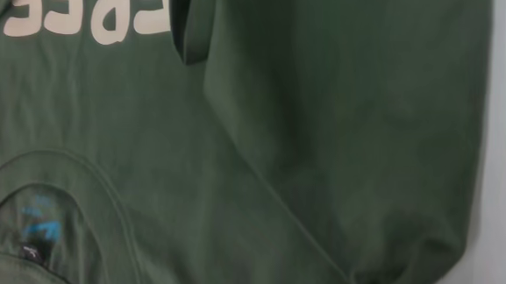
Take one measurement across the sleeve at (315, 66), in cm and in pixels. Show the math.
True size ≈ 13.1 cm
Endpoints: (181, 54), (484, 82)
Size in the image = √((484 − 181)² + (82 − 54)²) = 304 px
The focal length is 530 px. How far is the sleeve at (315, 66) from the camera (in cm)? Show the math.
Distance = focal length × true size / size in the image = 530 × 13.1 / 304 = 22.8 cm
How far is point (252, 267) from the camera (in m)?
0.24
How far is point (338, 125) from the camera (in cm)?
21.8
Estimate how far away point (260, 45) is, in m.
0.23
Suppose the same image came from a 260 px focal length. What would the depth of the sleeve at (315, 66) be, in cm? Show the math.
Distance = focal length × true size / size in the image = 260 × 13.1 / 304 = 11.2 cm
